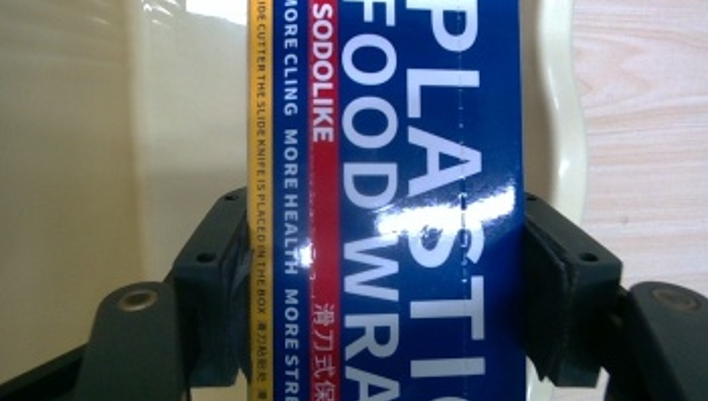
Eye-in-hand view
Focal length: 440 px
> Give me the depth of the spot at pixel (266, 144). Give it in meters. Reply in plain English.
The estimated depth of the spot at pixel (266, 144) from the camera is 0.081 m.
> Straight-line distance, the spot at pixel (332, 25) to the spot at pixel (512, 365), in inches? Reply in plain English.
A straight line from the spot at pixel (332, 25) to the spot at pixel (512, 365) would be 2.9 in long.
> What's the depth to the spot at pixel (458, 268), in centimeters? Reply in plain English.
The camera sees the spot at pixel (458, 268) at a depth of 8.5 cm.
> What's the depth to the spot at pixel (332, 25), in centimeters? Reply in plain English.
The distance from the camera to the spot at pixel (332, 25) is 8.1 cm.
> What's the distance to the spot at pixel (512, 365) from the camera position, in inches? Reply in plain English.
Looking through the camera, the spot at pixel (512, 365) is about 3.4 in away.
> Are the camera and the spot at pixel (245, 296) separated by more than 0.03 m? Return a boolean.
True
